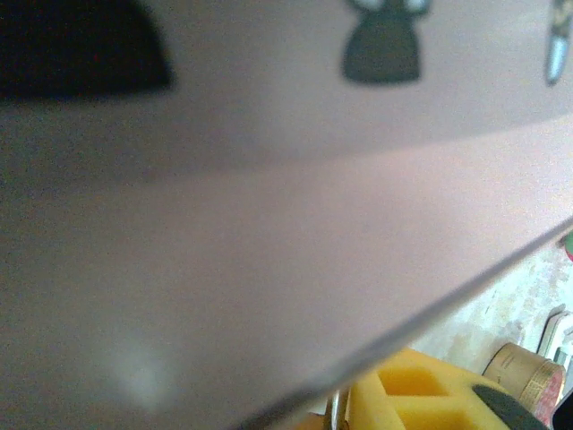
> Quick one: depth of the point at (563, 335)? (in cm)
Approximately 39.3 centimeters.
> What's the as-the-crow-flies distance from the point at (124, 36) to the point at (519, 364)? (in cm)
36.2 centimeters or so.
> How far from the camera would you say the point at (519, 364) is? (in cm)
Approximately 29.6 centimeters.
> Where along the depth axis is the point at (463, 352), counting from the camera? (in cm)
I'd estimate 26.1 centimeters.
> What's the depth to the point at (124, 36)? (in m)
Roughly 0.091 meters from the viewpoint.
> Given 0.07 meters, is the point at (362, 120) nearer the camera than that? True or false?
false
